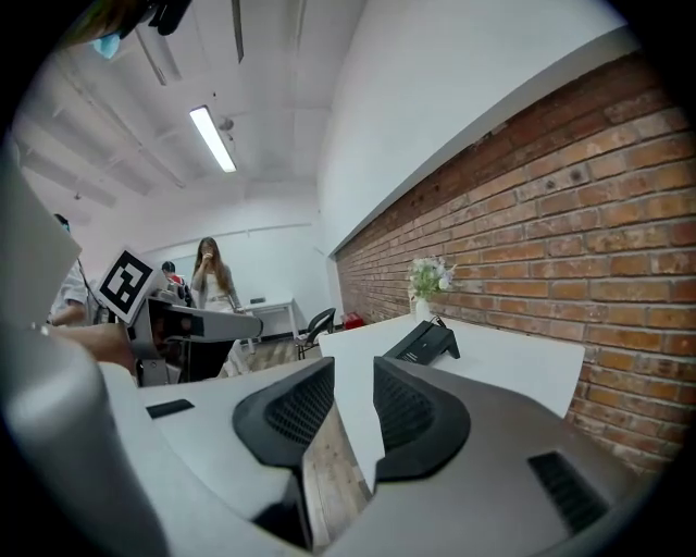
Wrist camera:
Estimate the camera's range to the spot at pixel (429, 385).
Roughly 6.6 cm.
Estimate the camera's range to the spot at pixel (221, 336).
Roughly 13.1 cm.
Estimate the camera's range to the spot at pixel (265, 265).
Roughly 292.4 cm.
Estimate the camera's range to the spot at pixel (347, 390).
Roughly 36.7 cm.
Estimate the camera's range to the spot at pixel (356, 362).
Roughly 49.7 cm.
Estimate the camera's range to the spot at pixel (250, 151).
Roughly 205.0 cm.
